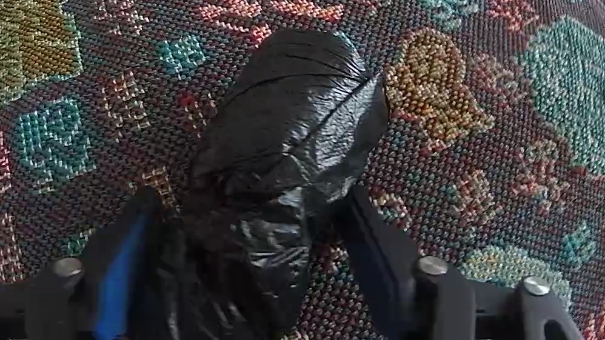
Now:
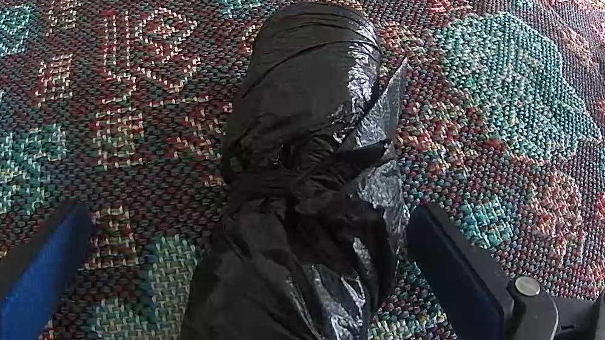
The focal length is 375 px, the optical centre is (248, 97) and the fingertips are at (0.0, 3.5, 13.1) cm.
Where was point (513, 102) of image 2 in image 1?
[587, 122]
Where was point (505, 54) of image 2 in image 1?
[576, 69]
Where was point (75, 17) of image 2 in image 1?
[145, 110]
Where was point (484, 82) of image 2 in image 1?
[565, 108]
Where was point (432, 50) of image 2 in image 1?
[522, 83]
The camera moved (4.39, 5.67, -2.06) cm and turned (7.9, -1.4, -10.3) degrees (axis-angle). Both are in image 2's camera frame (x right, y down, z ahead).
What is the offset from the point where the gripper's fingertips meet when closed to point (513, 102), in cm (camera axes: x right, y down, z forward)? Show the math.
Match in image 1: (587, 122)
Lens distortion: too large to triangulate
Depth by eye ≈ 13.9 cm
Right of the camera ≈ 12.0 cm
Down from the camera ≈ 0.2 cm
Offset = (right, down, depth) - fingertips = (12.0, 0.2, 13.9) - (0.0, 3.5, 13.1) = (12.0, -3.3, 0.8) cm
Would the fingertips close on that exact spot? no
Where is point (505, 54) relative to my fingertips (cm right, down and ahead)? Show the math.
Match in image 1: (576, 69)
Lens distortion: too large to triangulate
Depth by eye ≈ 15.5 cm
Right of the camera ≈ 13.0 cm
Down from the camera ≈ -2.2 cm
Offset = (right, down, depth) - fingertips = (13.0, -2.2, 15.5) - (0.0, 3.5, 13.1) = (13.0, -5.7, 2.4) cm
Would the fingertips close on that exact spot? no
